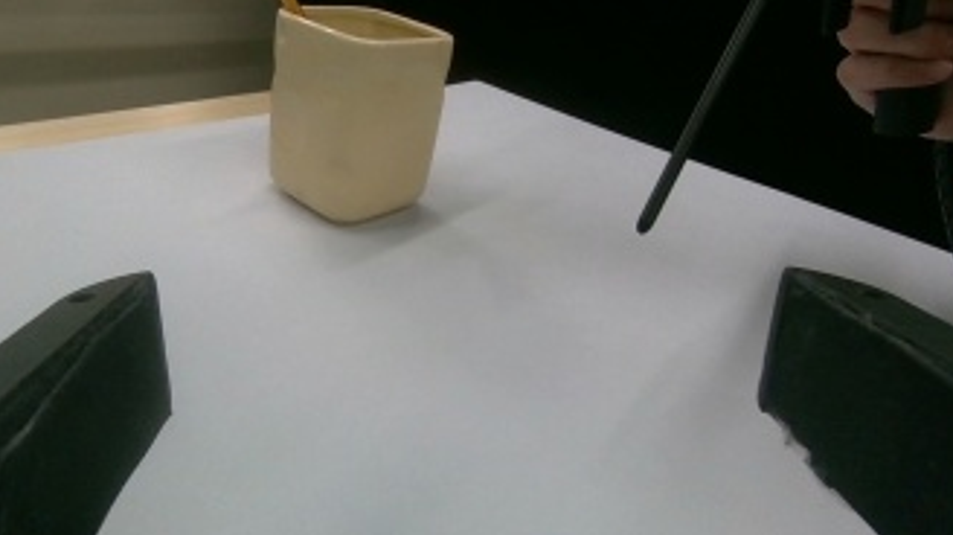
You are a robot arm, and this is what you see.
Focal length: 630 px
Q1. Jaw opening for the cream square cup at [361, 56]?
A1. 9.9 cm

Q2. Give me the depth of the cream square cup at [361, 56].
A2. 32.1 cm

